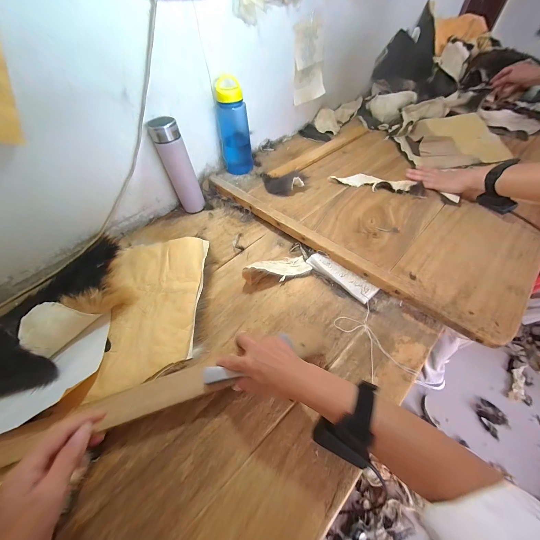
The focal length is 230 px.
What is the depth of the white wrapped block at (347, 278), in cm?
48.3
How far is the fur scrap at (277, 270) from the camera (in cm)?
50.8
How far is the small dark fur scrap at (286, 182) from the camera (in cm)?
63.4
